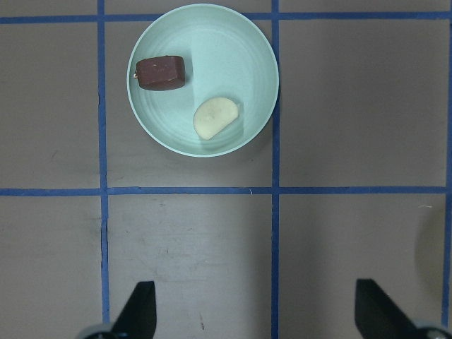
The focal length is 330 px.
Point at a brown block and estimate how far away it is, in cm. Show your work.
Location: (160, 73)
Edge pixels: (135, 73), (184, 73)
Apparent span = 184 − 135 = 49 px
Real span ≈ 5.8 cm
Depth = focal length × real span ÷ apparent span = 330 × 5.8 ÷ 49 = 39.1 cm
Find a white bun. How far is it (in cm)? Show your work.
Location: (215, 117)
Edge pixels: (196, 130), (232, 101)
Apparent span = √((232 − 196)² + (130 − 101)²) = 46 px
Real span ≈ 6.0 cm
Depth = focal length × real span ÷ apparent span = 330 × 6.0 ÷ 46 = 43.0 cm
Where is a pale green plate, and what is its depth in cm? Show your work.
Location: (233, 49)
Edge pixels: (126, 80), (278, 80)
Apparent span = 278 − 126 = 152 px
Real span ≈ 18.7 cm
Depth = focal length × real span ÷ apparent span = 330 × 18.7 ÷ 152 = 40.6 cm
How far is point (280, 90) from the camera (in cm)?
42.1
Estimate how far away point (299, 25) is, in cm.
41.6
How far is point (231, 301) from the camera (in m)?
0.436
